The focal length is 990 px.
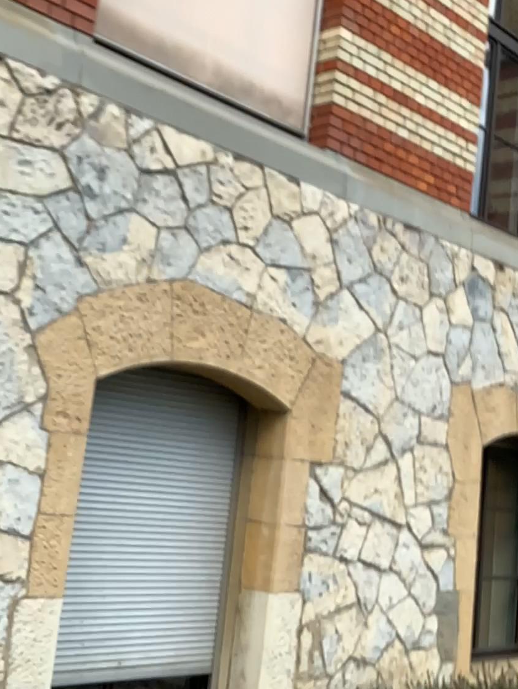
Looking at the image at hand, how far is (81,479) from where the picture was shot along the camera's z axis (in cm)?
486

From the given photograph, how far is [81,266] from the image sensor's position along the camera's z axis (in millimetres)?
4558

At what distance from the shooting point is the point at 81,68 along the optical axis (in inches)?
180

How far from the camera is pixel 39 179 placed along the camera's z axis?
14.4 feet

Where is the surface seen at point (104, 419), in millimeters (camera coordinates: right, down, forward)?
(-760, 365, 4918)

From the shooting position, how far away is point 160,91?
4887 millimetres

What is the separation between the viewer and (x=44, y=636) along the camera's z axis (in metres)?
4.44

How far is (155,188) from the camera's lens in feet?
15.9

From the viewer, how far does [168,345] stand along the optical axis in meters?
4.84

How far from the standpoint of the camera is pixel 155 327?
15.7 ft
